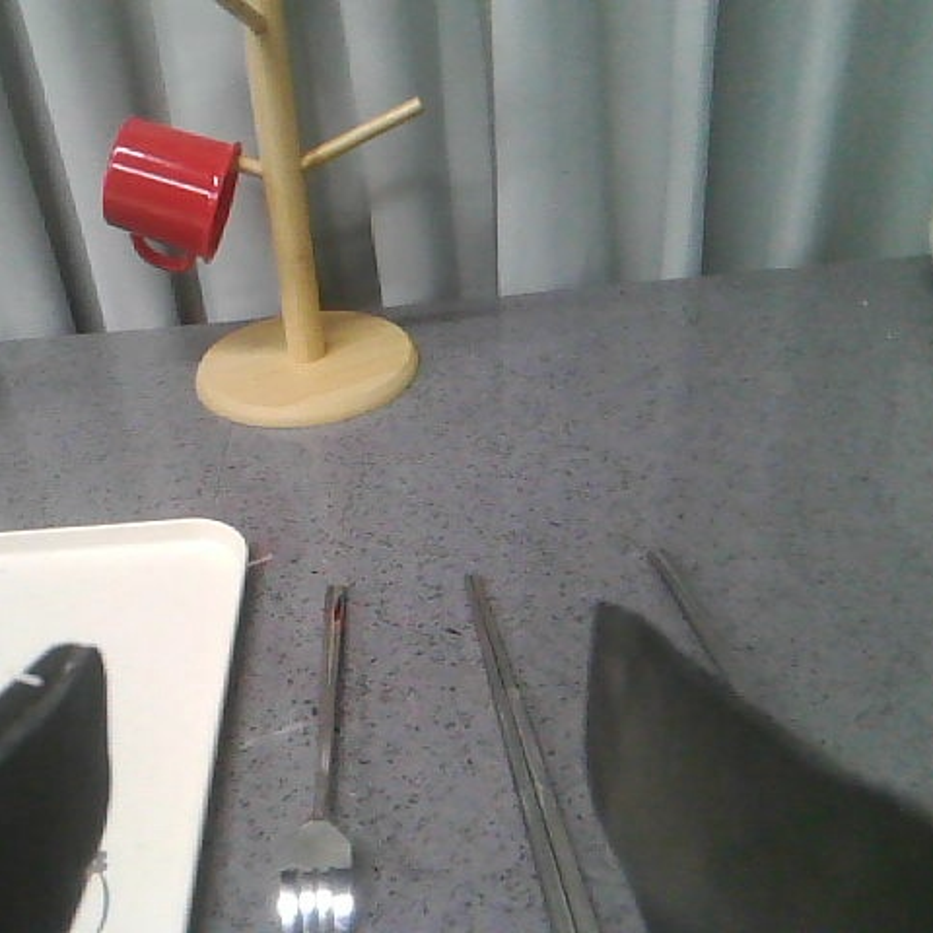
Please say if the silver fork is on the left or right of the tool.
Left, I think.
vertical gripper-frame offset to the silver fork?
Looks like 0.178 m down.
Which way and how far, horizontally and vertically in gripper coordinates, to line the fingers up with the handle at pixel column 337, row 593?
Move the gripper 0.004 m to the left and 0.151 m down.
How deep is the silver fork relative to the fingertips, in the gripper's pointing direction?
Around 0.163 m to go.
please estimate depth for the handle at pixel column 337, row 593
Somewhere near 0.446 m.
